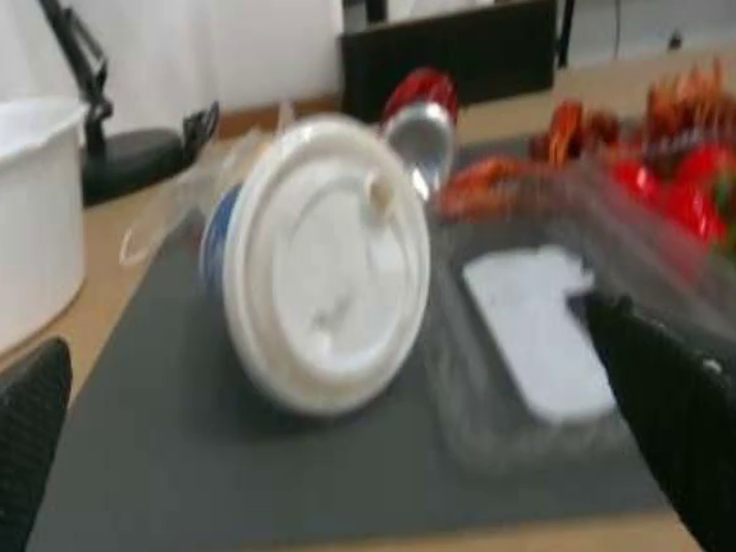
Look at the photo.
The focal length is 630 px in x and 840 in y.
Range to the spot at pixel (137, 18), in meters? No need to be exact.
About 0.75 m.

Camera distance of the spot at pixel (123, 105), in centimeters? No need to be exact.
Roughly 77 cm.

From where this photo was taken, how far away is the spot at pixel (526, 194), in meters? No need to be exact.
0.41 m or so.

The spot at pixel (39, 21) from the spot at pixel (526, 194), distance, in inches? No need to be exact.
My estimate is 25 in.

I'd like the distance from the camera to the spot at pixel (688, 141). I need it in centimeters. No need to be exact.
42 cm or so.

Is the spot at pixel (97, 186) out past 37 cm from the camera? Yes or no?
yes

